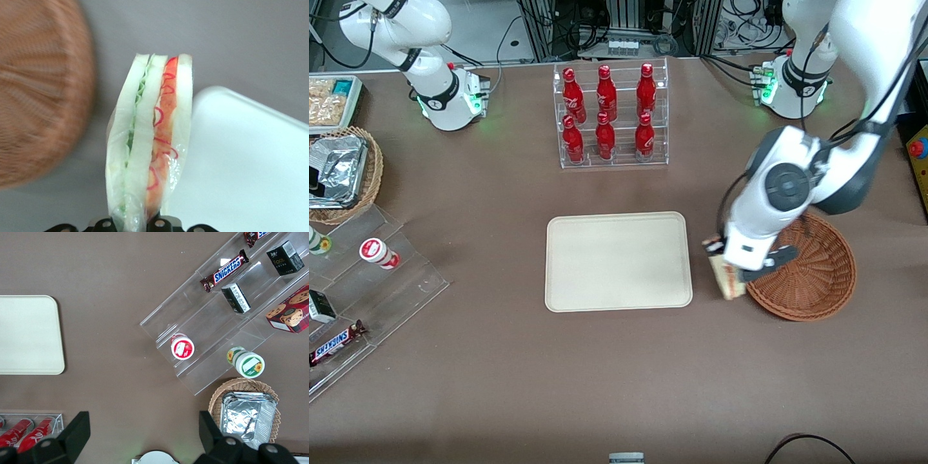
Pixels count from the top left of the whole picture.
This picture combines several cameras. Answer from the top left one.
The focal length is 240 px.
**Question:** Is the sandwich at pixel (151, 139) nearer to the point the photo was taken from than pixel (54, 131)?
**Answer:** yep

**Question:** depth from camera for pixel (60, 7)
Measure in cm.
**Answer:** 23.2 cm

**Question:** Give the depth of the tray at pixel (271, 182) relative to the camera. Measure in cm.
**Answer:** 33.0 cm

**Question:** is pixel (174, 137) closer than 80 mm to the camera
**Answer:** nope

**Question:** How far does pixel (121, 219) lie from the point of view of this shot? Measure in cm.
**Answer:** 12.1 cm

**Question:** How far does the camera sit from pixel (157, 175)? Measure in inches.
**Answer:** 5.0 in

